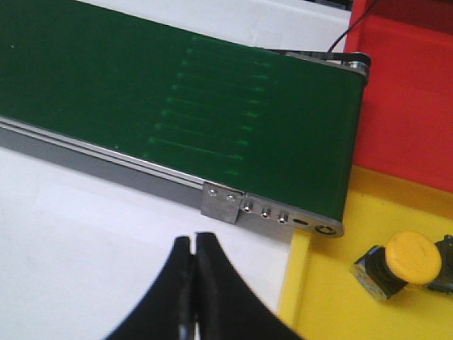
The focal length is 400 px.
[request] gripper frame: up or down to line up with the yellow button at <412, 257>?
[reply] down
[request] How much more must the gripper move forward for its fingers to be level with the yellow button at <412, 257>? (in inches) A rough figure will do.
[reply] 6 in
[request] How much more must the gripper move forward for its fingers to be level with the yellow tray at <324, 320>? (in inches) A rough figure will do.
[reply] 7 in
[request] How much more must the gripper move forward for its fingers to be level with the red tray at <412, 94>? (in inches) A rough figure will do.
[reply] 14 in
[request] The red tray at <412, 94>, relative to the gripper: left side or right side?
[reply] right
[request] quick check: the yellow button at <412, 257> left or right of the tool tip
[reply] right
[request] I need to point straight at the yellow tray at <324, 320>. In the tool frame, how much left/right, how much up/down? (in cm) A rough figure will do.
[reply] 11 cm to the right, 18 cm down
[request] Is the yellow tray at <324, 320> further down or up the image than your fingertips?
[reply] down
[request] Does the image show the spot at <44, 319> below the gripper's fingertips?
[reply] yes
